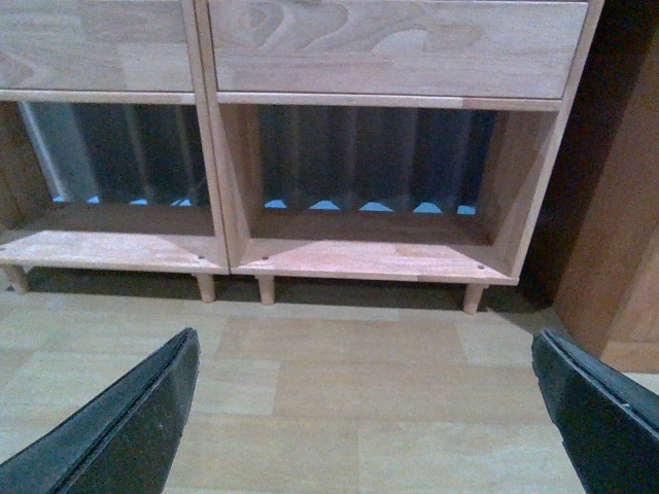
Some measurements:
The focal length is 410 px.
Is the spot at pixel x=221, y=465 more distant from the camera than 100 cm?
Nope.

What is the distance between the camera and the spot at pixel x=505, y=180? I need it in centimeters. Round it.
The camera is 88 cm from the spot at pixel x=505, y=180.

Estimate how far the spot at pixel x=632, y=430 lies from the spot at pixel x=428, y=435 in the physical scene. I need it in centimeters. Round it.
My estimate is 66 cm.

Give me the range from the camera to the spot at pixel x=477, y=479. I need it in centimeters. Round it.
About 60 cm.

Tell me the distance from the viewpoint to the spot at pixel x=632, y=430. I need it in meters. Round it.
Maybe 0.07 m.

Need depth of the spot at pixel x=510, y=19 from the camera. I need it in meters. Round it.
It's roughly 0.59 m from the lens.

